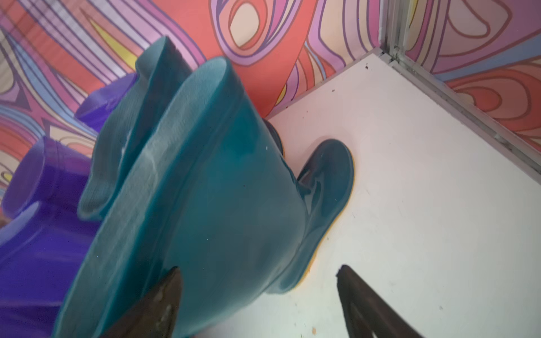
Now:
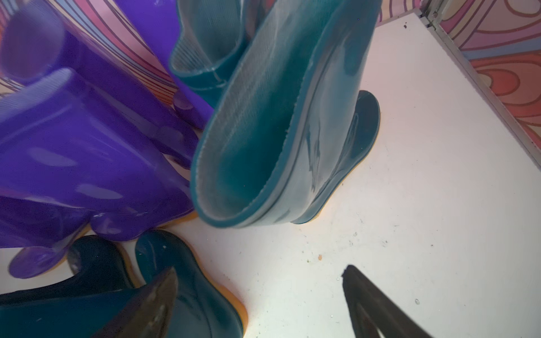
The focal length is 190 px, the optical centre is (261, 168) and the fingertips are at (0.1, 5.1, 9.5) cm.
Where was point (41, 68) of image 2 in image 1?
[22, 204]
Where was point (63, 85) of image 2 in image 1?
[33, 216]
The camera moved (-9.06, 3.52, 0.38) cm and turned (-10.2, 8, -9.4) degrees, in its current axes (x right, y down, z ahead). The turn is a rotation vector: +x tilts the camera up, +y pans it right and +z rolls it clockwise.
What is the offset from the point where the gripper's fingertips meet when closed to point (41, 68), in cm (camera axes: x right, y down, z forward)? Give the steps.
In image 1: (22, 204)
Lens distortion: small
Corrected for the turn = (22, 204) rotated by (10.2, -8, 9.4) degrees = (-62, 123)
Disparity in x = -62 − 41 = -103 px
Pixels from centre = -62 − 261 = -323 px
Depth = (focal length × move right − pixels from centre × move ahead) / disparity = (190 × (-9.06) − (-323) × 0.38) / (-103) = (-1721.4 − (-122.74)) / (-103) = -1598.66 / (-103) = 15.5 cm
Right of the camera ≈ -18.0 cm
Down from the camera ≈ -7.7 cm
From the fingertips = (right, down, depth) − fingertips = (-18.0, -7.7, 15.5) − (0.1, 5.1, 9.5) = (-18.1, -12.8, 6.0) cm
Would the fingertips close on that exact spot? no
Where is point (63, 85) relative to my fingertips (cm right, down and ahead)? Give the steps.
In image 1: (33, 216)
Lens distortion: small
Corrected for the turn = (33, 216) rotated by (10.2, -8, 9.4) degrees = (-44, 140)
Disparity in x = -44 − 63 = -107 px
Pixels from centre = -44 − 261 = -305 px
Depth = (focal length × move right − pixels from centre × move ahead) / disparity = (190 × (-9.06) − (-305) × 0.38) / (-107) = (-1721.4 − (-115.9)) / (-107) = -1605.5 / (-107) = 15.0 cm
Right of the camera ≈ -15.7 cm
Down from the camera ≈ -6.2 cm
From the fingertips = (right, down, depth) − fingertips = (-15.7, -6.2, 15.0) − (0.1, 5.1, 9.5) = (-15.8, -11.3, 5.5) cm
Would the fingertips close on that exact spot? no
